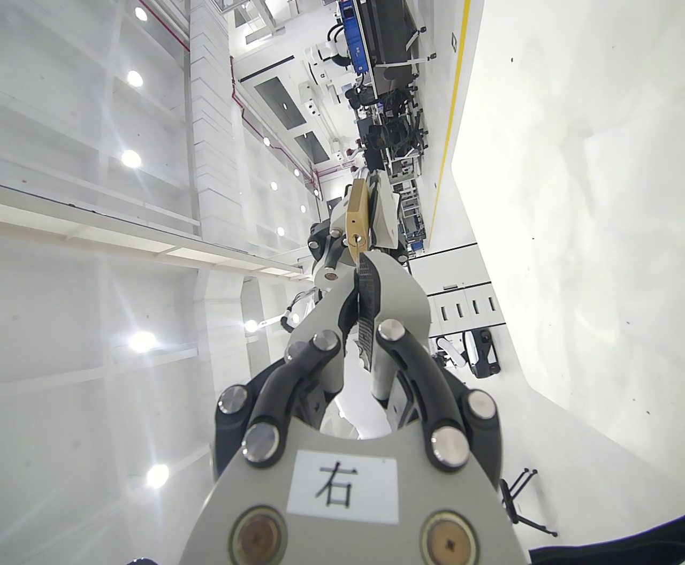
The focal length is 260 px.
Relative to the camera, the surface at <131, 116> sits at a depth of 3.555 m.
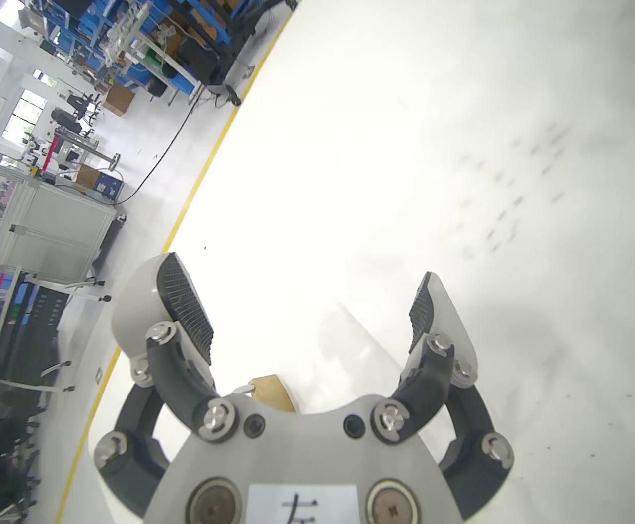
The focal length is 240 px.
Relative to the camera, the surface at <211, 175> sits at a depth of 0.384 m.
